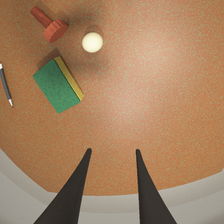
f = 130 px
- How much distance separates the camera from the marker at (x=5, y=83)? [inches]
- 11.2 in
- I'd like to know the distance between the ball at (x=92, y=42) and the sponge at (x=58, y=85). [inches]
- 4.6 in
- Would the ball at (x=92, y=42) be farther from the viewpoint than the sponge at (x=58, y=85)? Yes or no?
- no
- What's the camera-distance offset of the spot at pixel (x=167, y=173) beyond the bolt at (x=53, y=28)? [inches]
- 11.2 in
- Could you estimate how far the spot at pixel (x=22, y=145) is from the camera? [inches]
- 17.7 in
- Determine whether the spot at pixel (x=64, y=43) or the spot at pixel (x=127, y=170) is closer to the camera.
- the spot at pixel (x=64, y=43)
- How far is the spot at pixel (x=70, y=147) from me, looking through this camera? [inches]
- 16.2 in
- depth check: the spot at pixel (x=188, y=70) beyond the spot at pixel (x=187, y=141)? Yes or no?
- no
